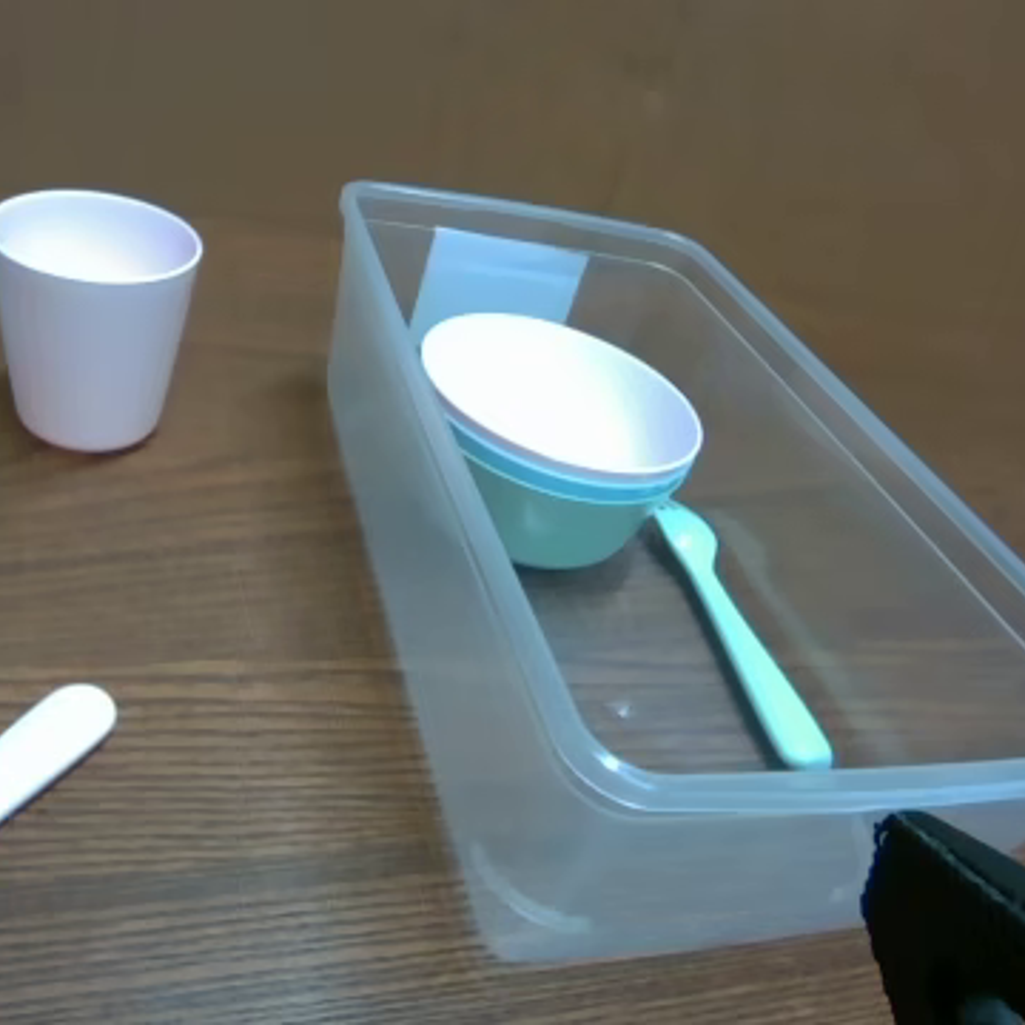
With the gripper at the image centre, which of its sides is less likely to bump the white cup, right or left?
Right
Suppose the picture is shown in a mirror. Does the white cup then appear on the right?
Yes
